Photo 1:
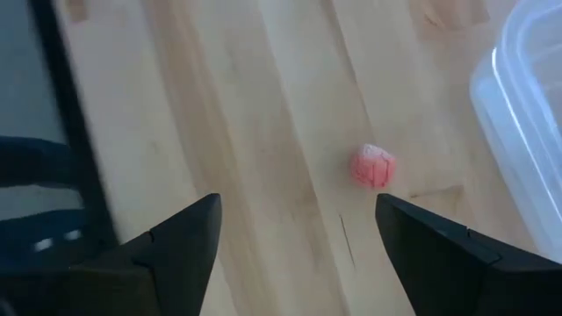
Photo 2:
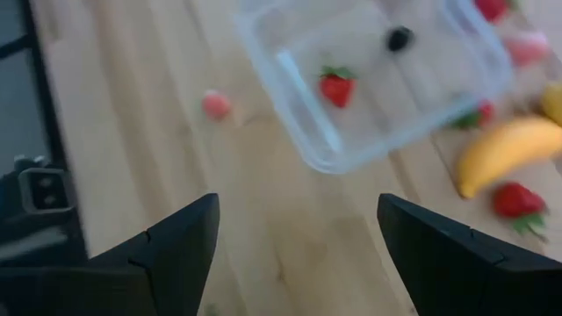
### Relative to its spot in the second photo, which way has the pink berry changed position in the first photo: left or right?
right

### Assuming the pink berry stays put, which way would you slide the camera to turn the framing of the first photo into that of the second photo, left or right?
right

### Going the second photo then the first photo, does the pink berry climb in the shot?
no

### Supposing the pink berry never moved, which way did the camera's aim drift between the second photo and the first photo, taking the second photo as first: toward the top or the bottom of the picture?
the top

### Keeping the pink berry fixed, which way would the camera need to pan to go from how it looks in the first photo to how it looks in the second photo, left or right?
right

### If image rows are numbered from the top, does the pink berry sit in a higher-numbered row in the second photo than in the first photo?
no

